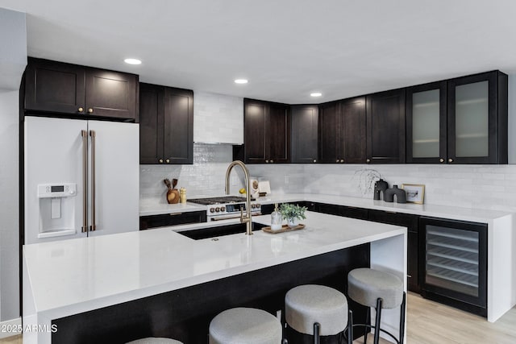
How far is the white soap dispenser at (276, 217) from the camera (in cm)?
235.4
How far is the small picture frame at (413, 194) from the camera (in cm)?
430.9
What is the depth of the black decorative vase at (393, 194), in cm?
436.3
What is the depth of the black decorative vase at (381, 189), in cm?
460.2
